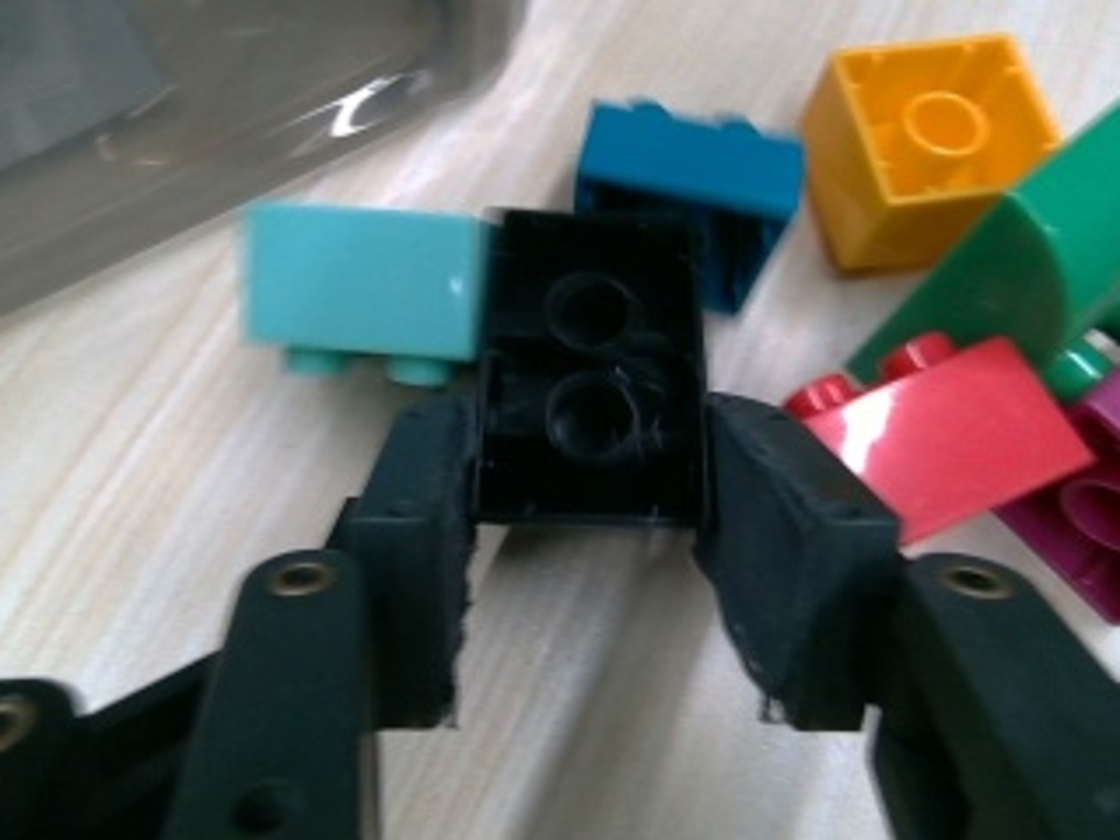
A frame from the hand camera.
From the camera's view, which of the two is not the leftmost: the red brick at (950, 435) or the black two-stud brick at (589, 351)?
A: the black two-stud brick B: the red brick

B: the red brick

Suppose someone rolled the red brick at (950, 435) directly at the light turquoise brick at (362, 285). Would it head toward the left or right of the photo?
A: left B: right

A: left

Which side should I shove the light turquoise brick at (362, 285) from, right or left, so it slides out of the frame across the more distant side edge?
A: right B: left

B: left

Turn the image a quarter turn counterclockwise. Which of the red brick at (950, 435) or the light turquoise brick at (362, 285) would then be further right?
A: the light turquoise brick B: the red brick

B: the red brick

